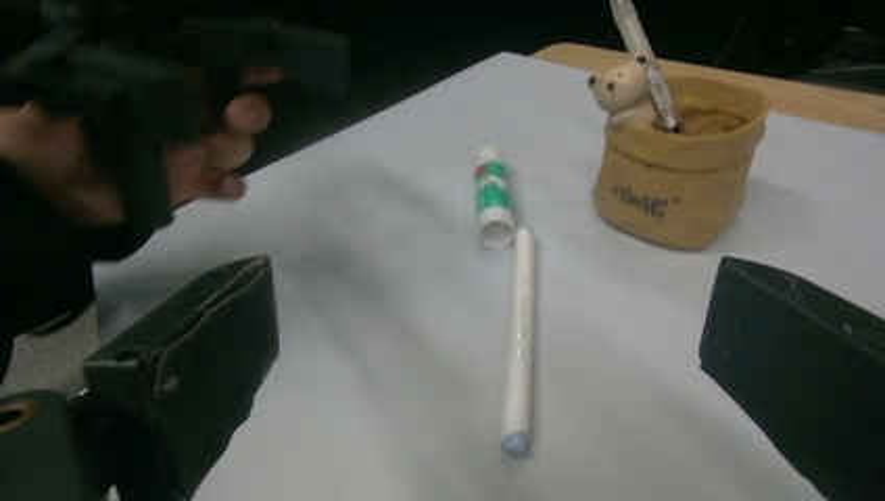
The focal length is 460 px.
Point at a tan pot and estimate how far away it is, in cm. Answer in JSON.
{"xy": [671, 182], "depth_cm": 23.9}
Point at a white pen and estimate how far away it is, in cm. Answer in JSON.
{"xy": [518, 399], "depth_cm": 20.8}
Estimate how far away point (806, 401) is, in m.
0.068
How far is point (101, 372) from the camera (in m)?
0.056
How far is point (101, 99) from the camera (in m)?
0.139
